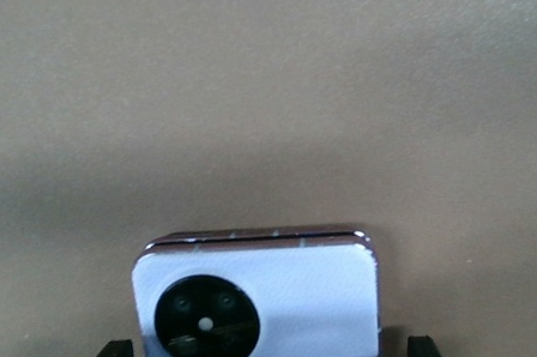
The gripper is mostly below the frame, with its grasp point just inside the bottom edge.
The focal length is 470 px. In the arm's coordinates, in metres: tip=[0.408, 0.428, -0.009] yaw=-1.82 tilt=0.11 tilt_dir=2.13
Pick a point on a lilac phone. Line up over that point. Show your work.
Lilac phone: pixel (258, 349)
Where the gripper would land: (272, 346)
Offset right in the image ≈ -0.001 m
Offset up in the image ≈ 0.015 m
Image right, in the arm's axes = (cos(yaw), sin(yaw)) = (cos(-1.82), sin(-1.82)) = (-0.247, -0.969)
Image up, in the arm's axes = (-sin(yaw), cos(yaw)) = (0.969, -0.247)
Move = offset right × image right + offset up × image up = -0.001 × (-0.247, -0.969) + 0.015 × (0.969, -0.247) = (0.015, -0.003) m
New position = tip + move = (0.408, 0.428) + (0.015, -0.003) = (0.423, 0.425) m
Distance to move = √(0.015² + (-0.003)²) = 0.015 m
Already lined up (within 0.02 m)? 0.015 < 0.02, so yes
